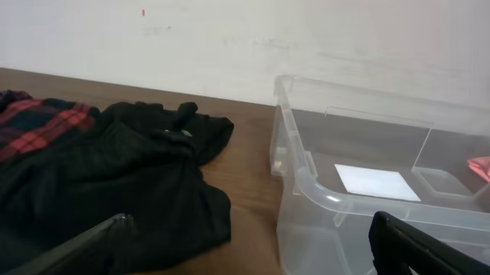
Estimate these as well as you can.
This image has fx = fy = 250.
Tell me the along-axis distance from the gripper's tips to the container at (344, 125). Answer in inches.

12.8 inches

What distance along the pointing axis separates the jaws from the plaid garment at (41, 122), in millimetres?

248 millimetres

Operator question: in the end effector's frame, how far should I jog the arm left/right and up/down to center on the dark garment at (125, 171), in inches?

Left by 5.1 inches, down by 3.1 inches

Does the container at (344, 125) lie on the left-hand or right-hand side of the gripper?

Right

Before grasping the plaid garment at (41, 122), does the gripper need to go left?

Yes

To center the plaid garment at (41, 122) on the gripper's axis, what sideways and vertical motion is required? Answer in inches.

Left by 11.3 inches, down by 2.4 inches

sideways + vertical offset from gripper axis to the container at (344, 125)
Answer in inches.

Right by 6.7 inches, down by 3.8 inches

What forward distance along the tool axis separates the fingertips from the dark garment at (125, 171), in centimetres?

15.3 centimetres

